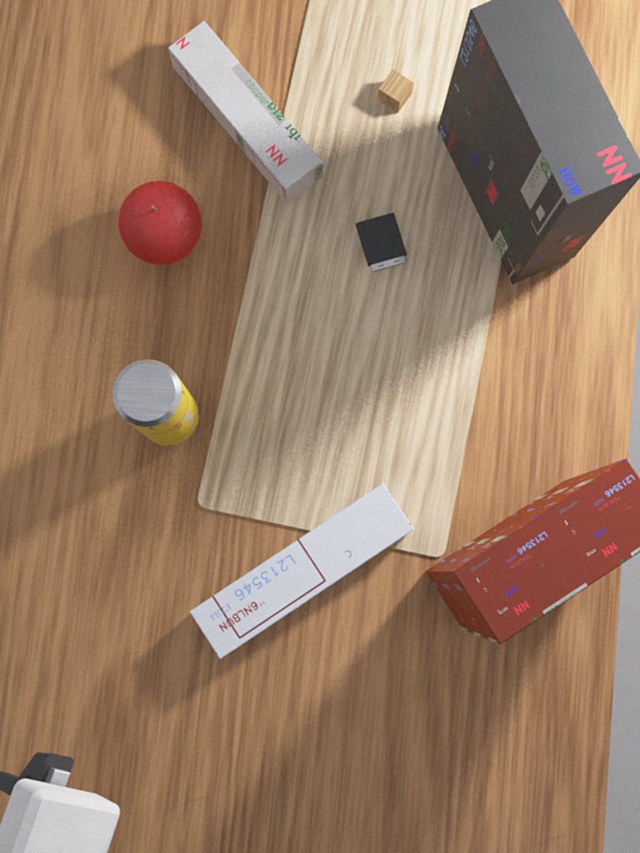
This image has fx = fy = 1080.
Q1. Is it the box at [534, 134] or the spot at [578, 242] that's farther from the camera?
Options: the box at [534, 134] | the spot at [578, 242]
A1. the spot at [578, 242]

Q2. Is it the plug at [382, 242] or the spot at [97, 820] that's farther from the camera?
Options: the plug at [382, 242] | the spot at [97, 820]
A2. the plug at [382, 242]

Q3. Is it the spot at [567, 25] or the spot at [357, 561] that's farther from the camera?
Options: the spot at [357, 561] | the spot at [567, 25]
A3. the spot at [357, 561]

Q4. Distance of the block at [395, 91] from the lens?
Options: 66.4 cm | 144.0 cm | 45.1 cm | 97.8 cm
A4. 97.8 cm

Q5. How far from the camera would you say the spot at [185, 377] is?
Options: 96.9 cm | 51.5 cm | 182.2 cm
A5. 96.9 cm

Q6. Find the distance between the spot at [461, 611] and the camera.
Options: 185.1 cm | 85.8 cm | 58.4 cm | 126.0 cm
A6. 85.8 cm

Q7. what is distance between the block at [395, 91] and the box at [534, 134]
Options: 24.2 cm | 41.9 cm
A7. 24.2 cm

